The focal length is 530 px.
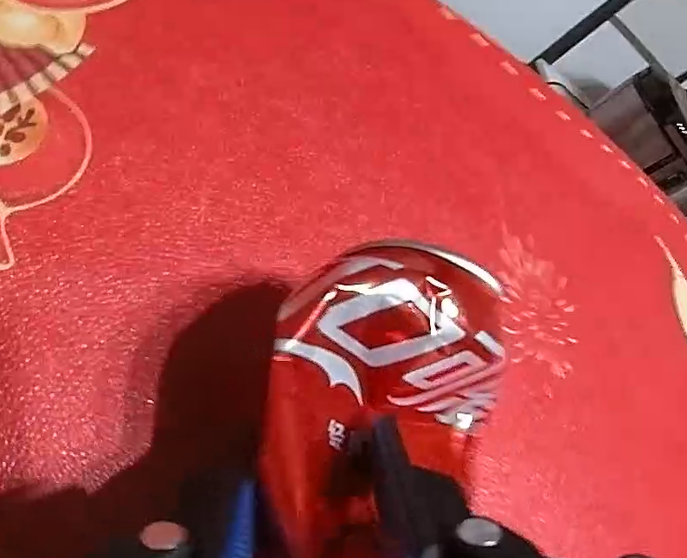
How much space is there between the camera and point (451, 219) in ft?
0.749

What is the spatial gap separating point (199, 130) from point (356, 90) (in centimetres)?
8.5

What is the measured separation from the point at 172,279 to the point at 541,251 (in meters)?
0.188

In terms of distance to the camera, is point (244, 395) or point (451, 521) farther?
point (244, 395)

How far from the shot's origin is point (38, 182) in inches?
5.35

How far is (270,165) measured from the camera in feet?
0.608

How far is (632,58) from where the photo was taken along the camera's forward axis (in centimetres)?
118.3

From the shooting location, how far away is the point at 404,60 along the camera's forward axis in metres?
0.263

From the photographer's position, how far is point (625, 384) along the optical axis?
0.262 m

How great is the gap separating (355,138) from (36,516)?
0.178 meters

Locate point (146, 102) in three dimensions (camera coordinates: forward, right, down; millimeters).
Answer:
(167, -67, -61)

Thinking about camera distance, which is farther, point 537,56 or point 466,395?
point 537,56

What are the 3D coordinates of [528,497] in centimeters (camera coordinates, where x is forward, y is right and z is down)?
(19.1, 7.5, 8.6)

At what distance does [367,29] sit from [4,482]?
10.02 inches

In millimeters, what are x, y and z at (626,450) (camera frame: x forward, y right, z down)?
(241, 150, 88)

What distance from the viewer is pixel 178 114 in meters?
0.172

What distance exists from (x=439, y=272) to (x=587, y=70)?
1402 millimetres

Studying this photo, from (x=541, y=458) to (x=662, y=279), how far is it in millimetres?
224

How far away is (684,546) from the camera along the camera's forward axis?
9.82 inches

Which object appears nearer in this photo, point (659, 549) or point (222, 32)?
point (222, 32)

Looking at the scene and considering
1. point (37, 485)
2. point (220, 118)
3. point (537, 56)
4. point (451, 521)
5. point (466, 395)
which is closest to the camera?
point (451, 521)

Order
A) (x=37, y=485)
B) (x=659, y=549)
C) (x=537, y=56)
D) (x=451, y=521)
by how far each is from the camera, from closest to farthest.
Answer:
(x=451, y=521) < (x=37, y=485) < (x=659, y=549) < (x=537, y=56)

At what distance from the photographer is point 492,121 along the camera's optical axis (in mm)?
286
